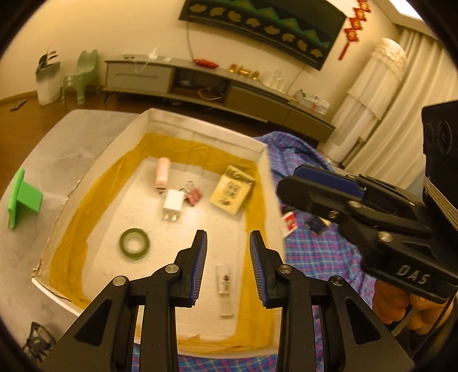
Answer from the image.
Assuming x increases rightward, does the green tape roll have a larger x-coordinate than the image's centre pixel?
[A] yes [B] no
B

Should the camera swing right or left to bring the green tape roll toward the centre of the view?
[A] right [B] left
B

